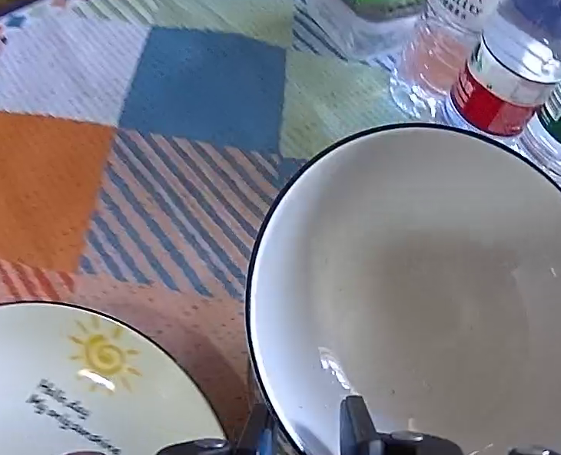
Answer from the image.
Determine whether point (81, 150) or point (445, 265) is closer to the camera.
1. point (81, 150) 2. point (445, 265)
2
Estimate the distance from the camera to point (308, 192).
1. 5.7 inches 2. 4.0 inches
1
between point (0, 123) and point (378, 326) which is further from camera
1. point (0, 123) 2. point (378, 326)
1
How much depth separates point (405, 389) from point (142, 323)?
1. 11.5 inches 2. 19.7 inches 3. 6.7 inches
3
how far is point (445, 265) from point (142, 323) in real life
1. 8.4 inches 2. 4.4 inches
1
